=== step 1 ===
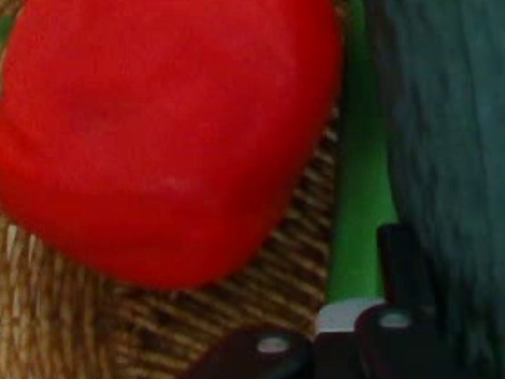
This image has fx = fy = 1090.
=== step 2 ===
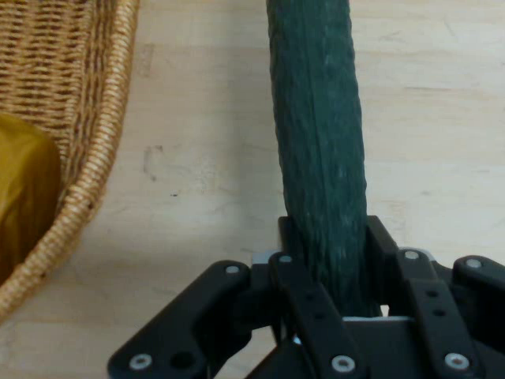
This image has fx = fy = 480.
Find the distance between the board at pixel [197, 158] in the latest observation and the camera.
around 10.8 inches
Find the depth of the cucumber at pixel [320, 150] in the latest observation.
around 6.9 inches
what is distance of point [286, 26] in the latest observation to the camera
around 7.3 inches
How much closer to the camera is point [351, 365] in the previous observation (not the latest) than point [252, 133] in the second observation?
5.3 inches
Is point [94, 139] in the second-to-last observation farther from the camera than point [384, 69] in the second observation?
no
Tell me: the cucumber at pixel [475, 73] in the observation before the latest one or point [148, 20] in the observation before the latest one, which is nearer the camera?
the cucumber at pixel [475, 73] in the observation before the latest one
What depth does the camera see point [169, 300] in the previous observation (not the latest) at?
around 10.1 inches
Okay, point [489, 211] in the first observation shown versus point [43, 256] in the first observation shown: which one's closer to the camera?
point [489, 211] in the first observation shown
